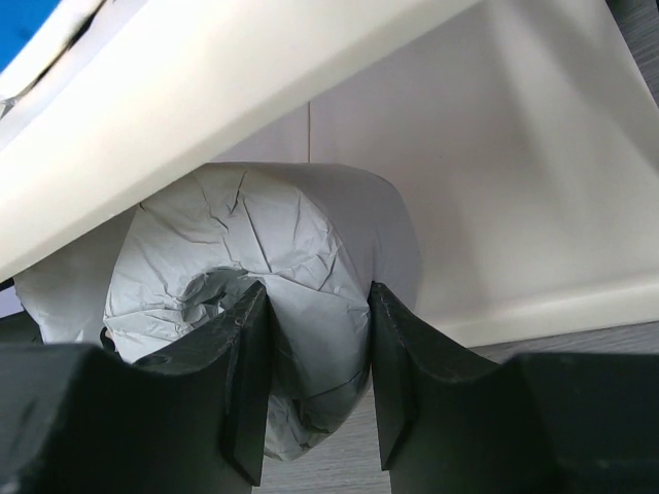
Depth comparison of the spot at (73, 424) and the spot at (216, 336): the farther is the spot at (216, 336).
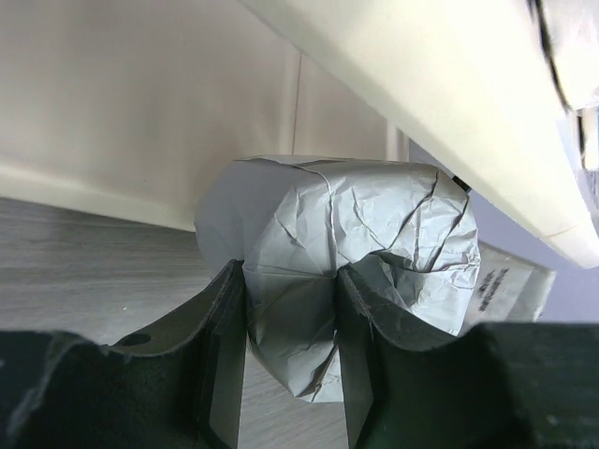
Depth comparison of the spot at (298, 57) and the spot at (225, 224): the farther is the spot at (298, 57).
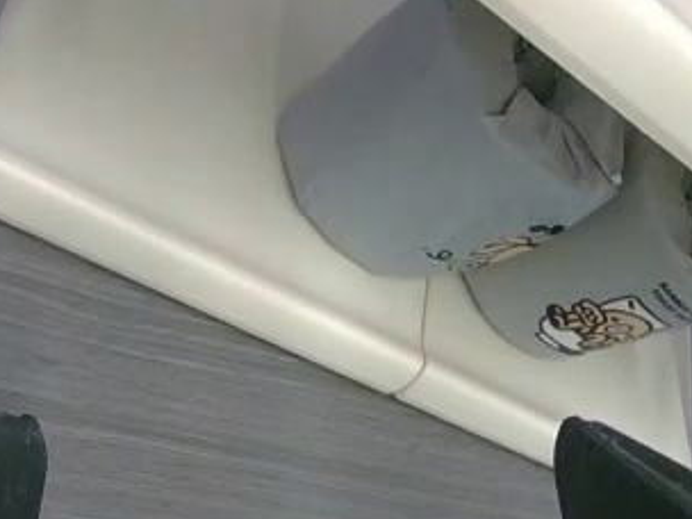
Depth comparison of the spot at (633, 488) and the spot at (654, 23): the farther is the spot at (654, 23).
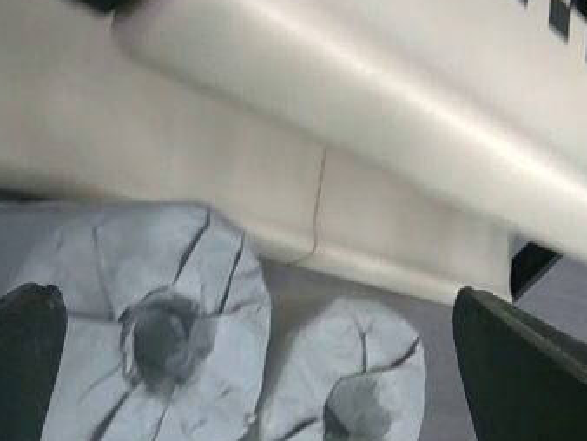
Depth comparison of the spot at (181, 2) and the spot at (23, 240): the farther is the spot at (23, 240).
